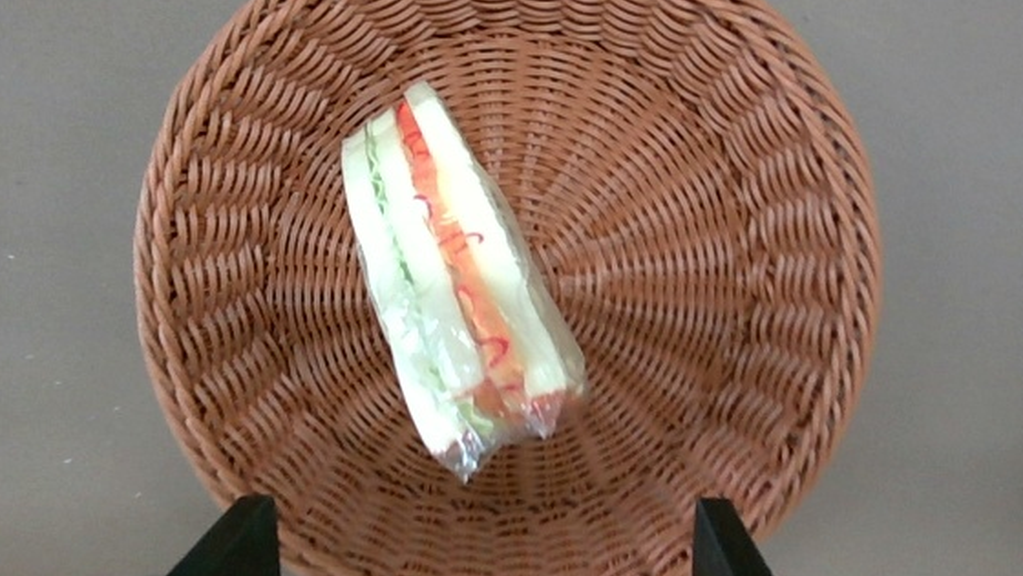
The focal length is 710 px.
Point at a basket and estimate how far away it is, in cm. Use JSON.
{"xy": [667, 139], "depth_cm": 31.0}
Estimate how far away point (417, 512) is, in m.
0.324
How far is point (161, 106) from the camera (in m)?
0.317
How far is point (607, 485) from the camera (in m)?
0.331
